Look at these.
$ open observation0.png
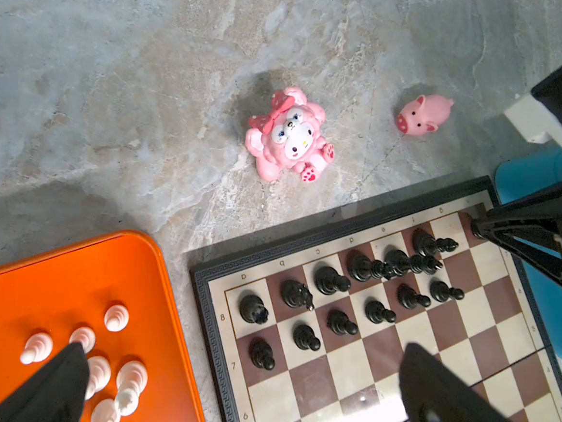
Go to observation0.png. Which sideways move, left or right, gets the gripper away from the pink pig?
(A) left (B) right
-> (A) left
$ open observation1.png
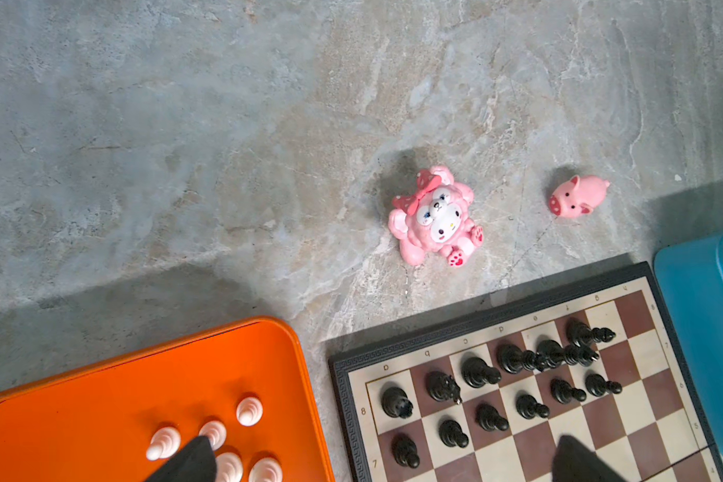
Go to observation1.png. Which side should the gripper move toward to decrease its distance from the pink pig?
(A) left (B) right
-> (B) right
